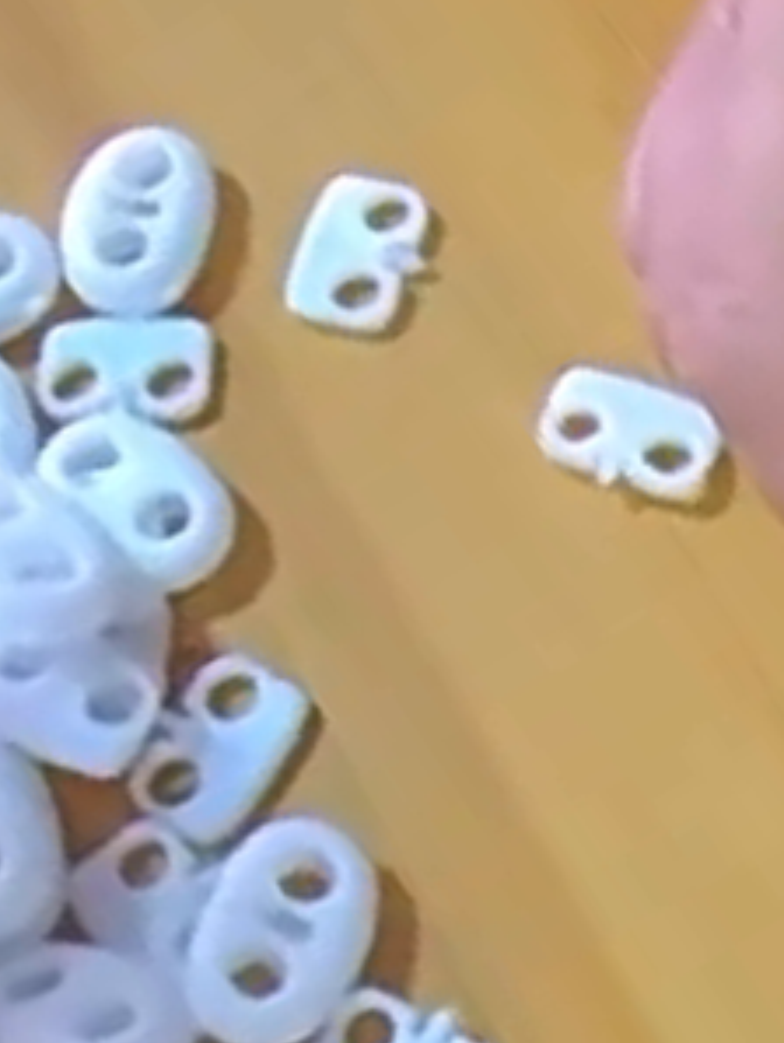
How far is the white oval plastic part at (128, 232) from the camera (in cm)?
26.1
